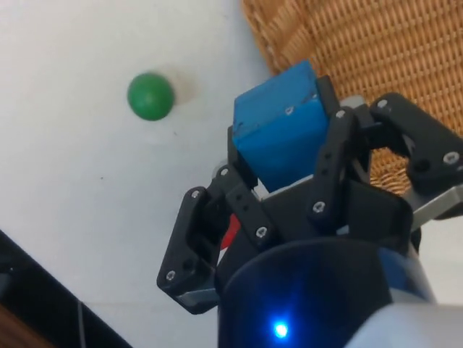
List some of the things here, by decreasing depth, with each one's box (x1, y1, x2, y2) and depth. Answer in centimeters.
green ball: [127, 73, 174, 120], 39.7 cm
wicker basket: [242, 0, 463, 194], 37.9 cm

